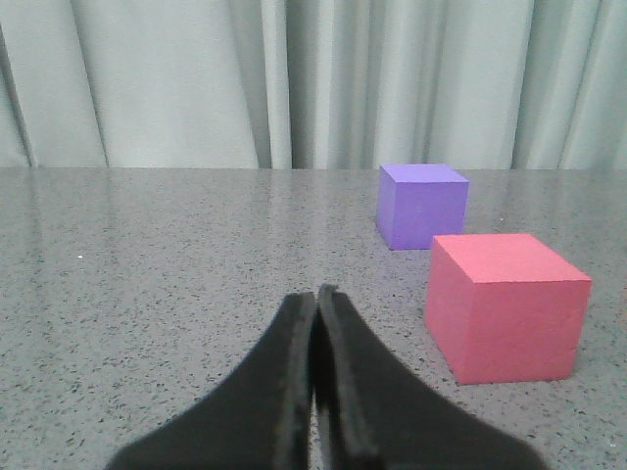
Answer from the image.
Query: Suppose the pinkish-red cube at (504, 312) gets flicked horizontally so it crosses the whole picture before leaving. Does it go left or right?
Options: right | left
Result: left
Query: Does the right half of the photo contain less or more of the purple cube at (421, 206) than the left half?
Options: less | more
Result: more
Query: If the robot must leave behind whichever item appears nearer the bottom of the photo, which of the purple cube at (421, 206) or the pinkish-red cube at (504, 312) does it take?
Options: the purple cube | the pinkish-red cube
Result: the purple cube
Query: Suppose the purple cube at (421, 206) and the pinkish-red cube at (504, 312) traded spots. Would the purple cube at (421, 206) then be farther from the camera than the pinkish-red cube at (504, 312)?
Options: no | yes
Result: no
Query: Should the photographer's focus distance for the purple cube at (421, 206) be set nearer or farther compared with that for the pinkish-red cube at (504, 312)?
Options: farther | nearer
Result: farther
